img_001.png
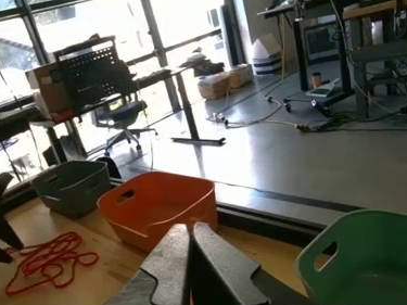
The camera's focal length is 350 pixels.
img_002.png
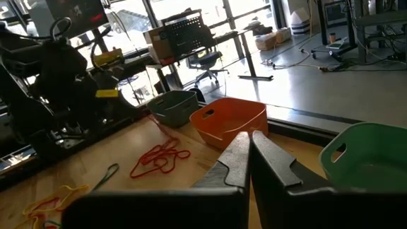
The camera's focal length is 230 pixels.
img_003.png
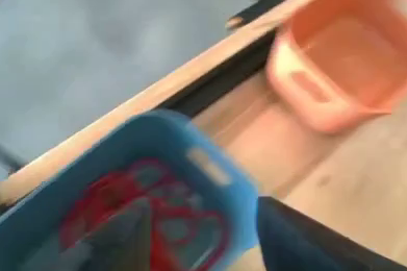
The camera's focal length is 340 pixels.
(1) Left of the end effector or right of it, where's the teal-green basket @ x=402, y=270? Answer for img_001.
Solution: Right.
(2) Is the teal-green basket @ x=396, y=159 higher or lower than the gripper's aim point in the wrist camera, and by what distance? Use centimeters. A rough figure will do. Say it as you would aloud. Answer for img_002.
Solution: Ten centimetres down.
